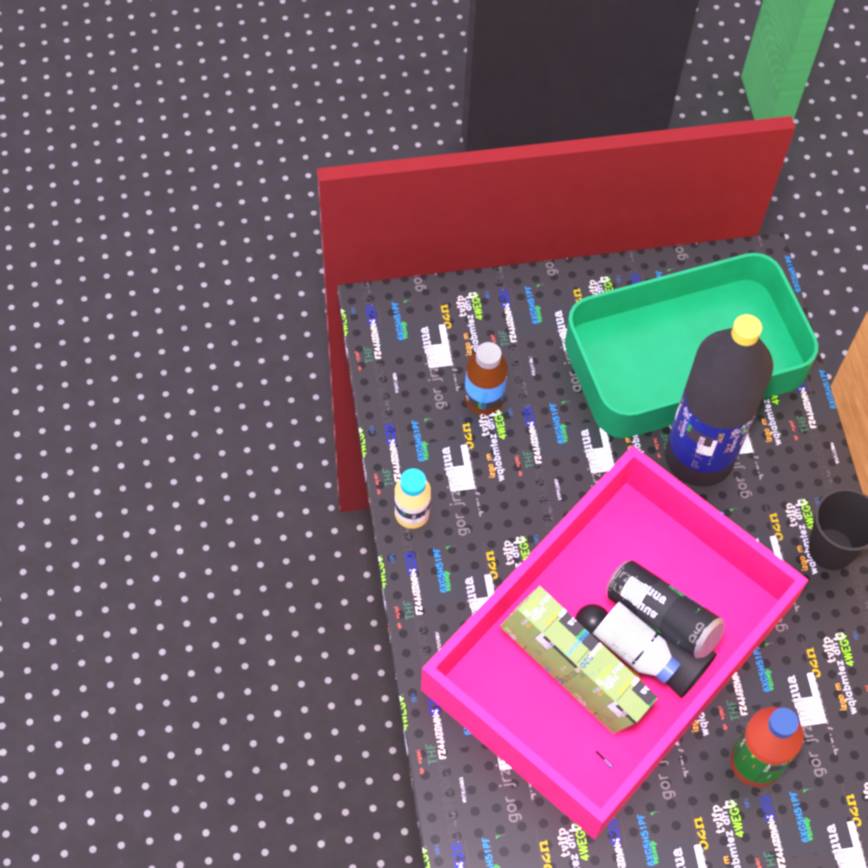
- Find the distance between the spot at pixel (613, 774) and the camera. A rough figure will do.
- 1.9m
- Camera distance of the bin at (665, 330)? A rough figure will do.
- 2.1m
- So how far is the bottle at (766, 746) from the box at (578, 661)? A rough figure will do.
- 0.2m
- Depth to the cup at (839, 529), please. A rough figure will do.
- 2.0m
